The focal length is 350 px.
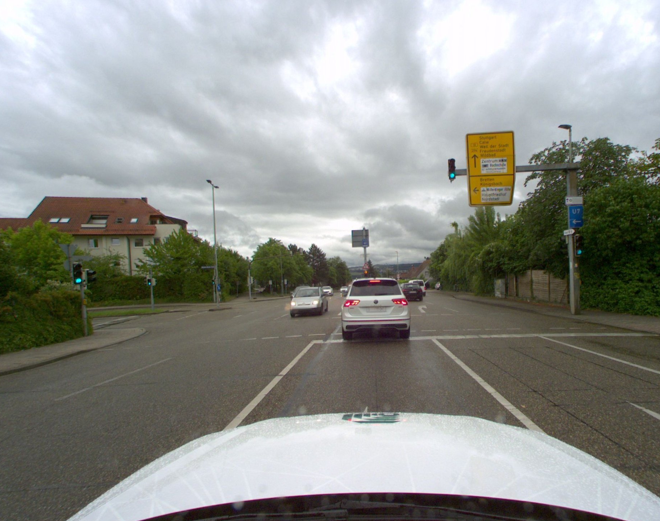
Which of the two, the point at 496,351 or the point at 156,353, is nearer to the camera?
the point at 496,351

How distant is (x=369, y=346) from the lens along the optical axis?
8.12 metres

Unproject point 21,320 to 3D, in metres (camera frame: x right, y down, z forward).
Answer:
(-9.45, 1.89, 11.84)

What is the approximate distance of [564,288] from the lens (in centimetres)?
1701

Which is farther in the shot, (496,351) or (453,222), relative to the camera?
(453,222)

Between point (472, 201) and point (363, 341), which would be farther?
point (472, 201)

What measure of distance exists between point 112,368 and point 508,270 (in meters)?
21.8

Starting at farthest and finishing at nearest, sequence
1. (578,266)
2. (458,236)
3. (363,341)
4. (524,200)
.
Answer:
(458,236) > (524,200) > (578,266) > (363,341)

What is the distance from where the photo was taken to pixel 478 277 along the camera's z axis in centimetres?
3015

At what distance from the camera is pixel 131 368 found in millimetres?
7505

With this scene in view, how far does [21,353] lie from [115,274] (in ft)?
113

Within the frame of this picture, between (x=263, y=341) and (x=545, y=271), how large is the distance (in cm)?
1682

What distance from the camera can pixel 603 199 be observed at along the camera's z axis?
11.9m

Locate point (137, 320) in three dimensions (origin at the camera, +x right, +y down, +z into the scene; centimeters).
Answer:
(-1260, 406, 2459)

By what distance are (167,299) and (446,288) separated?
36.0m

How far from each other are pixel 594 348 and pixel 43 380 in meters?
11.1

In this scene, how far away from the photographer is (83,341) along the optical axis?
1345 cm

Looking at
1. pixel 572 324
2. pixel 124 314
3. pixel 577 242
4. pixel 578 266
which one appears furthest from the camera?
pixel 124 314

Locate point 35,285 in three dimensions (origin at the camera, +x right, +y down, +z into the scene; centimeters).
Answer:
(-1028, 92, 1352)

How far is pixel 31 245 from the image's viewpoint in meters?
40.0

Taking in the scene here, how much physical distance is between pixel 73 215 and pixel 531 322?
5545 centimetres

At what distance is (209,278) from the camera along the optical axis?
4221 centimetres

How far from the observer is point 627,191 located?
37.8 feet
